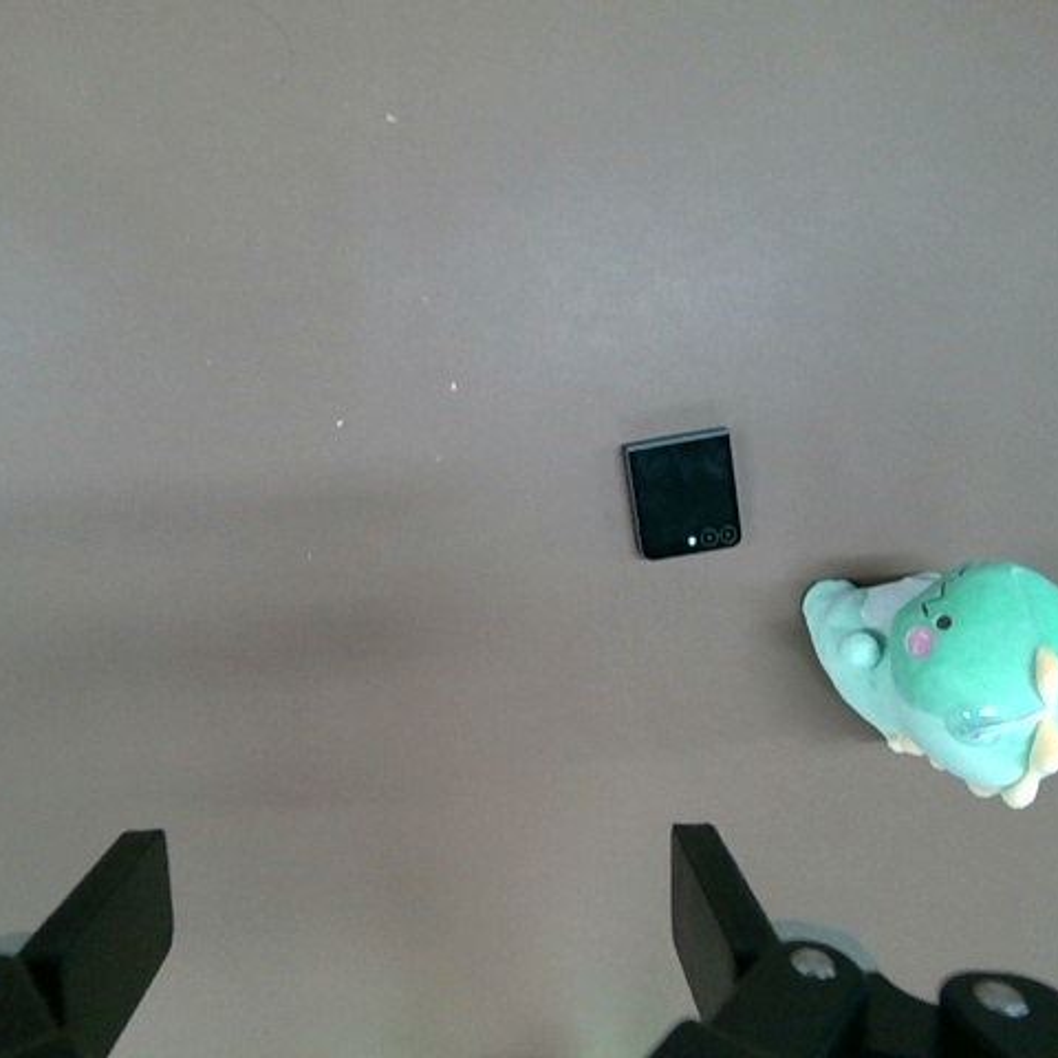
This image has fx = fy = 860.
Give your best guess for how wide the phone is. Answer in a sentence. The phone is roughly 7.3 cm across.
